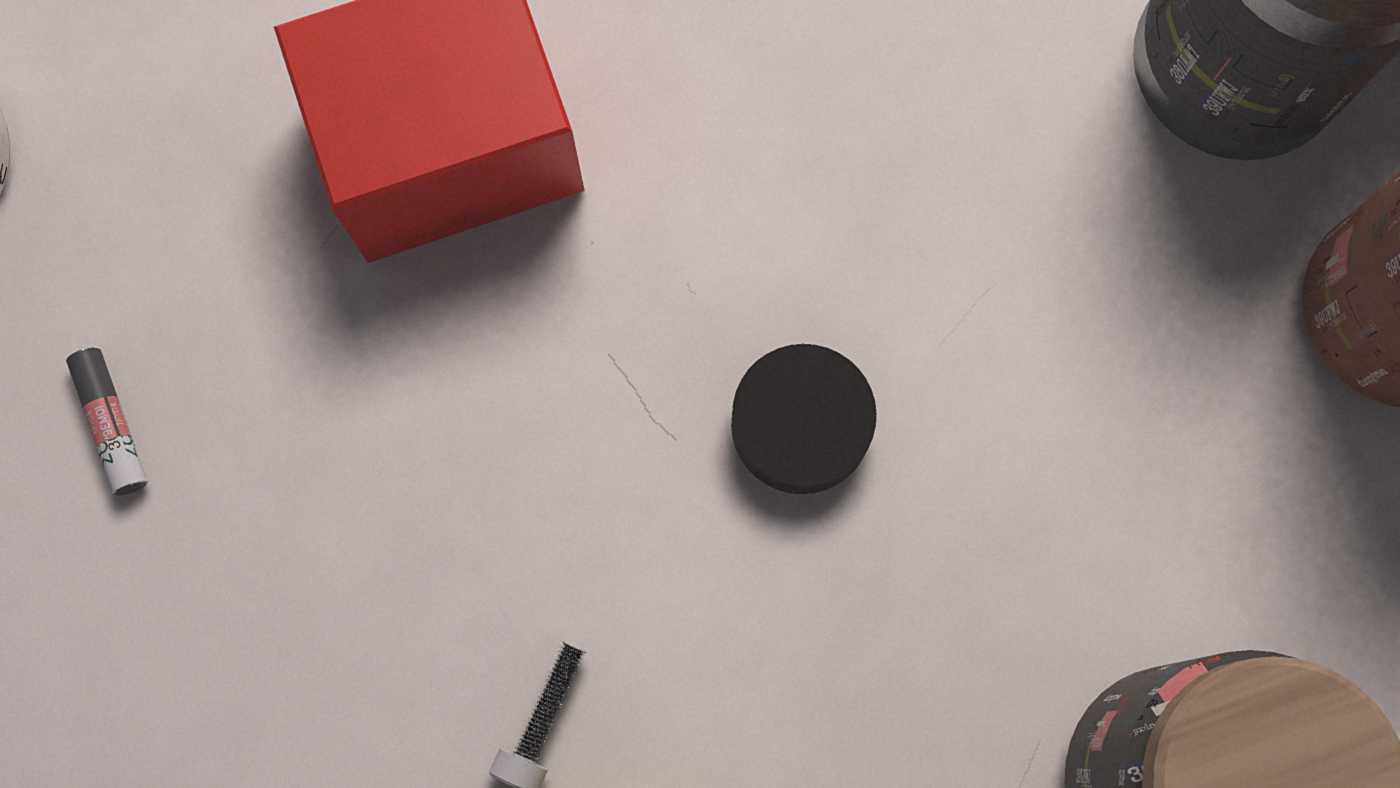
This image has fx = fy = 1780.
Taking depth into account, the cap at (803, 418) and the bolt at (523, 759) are thirteen centimetres apart.
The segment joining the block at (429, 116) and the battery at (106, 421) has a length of thirteen centimetres.
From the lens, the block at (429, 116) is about forty-nine centimetres away.
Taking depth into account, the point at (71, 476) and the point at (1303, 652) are thirty-seven centimetres apart.
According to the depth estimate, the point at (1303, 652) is fifty-two centimetres from the camera.
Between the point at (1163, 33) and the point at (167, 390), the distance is thirty-one centimetres.
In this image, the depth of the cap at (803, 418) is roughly fifty-two centimetres.
